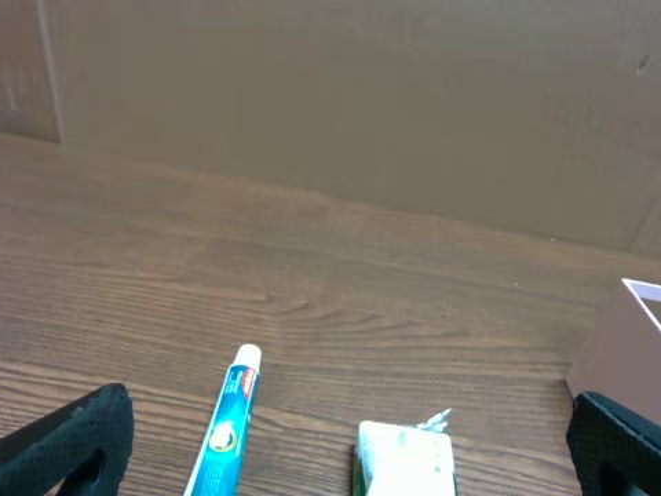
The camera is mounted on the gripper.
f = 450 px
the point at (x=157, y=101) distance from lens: 58.7 centimetres
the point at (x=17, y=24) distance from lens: 56.5 centimetres
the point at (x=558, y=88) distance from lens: 51.8 centimetres
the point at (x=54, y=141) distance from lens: 63.4 centimetres
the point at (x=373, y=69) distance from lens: 53.3 centimetres
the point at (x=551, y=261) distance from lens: 55.2 centimetres
